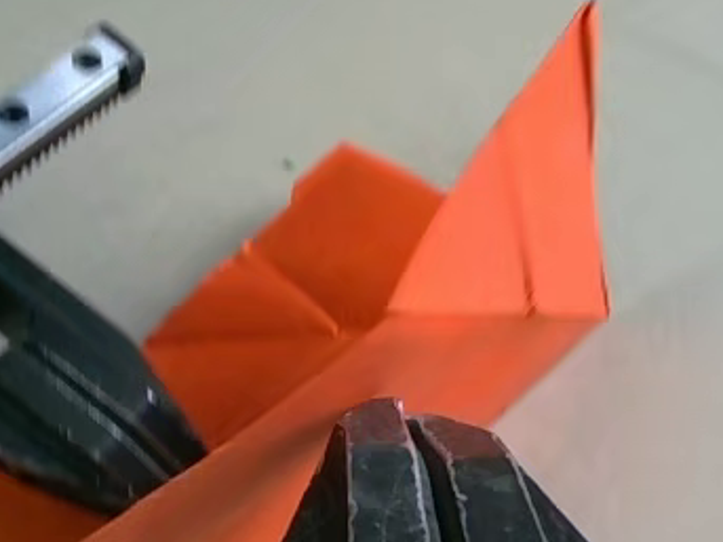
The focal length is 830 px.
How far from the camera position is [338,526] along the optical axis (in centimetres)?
6.9

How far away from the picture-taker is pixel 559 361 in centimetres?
17.0

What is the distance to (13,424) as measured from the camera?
0.448ft

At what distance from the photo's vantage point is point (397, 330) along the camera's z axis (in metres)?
0.11

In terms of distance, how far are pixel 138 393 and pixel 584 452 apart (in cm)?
8.5

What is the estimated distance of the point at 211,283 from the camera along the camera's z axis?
0.19 metres

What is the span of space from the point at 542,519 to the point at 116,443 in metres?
0.09

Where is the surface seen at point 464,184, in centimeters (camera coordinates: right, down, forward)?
(1.4, -1.2, 11.4)

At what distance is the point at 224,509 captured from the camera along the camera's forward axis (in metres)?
0.10

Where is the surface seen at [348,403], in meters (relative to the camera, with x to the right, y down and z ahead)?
(-0.002, 0.017, 0.102)

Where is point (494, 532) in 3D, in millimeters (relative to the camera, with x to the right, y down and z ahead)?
(11, 22, 68)

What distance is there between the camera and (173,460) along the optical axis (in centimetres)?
14.5

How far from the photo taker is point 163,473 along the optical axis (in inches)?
5.62

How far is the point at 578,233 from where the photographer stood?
14.8 centimetres
